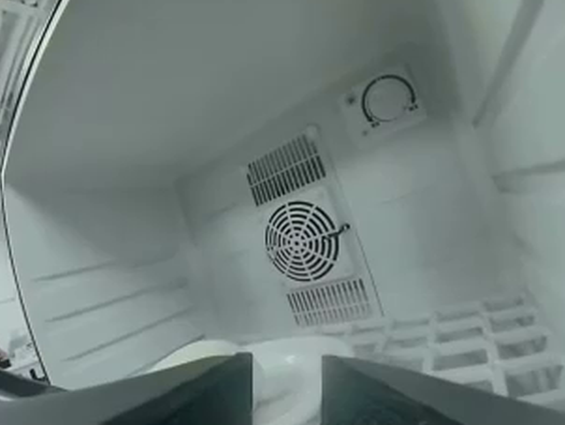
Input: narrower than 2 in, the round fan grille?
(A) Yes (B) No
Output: B
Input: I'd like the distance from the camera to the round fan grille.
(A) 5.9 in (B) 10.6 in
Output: B
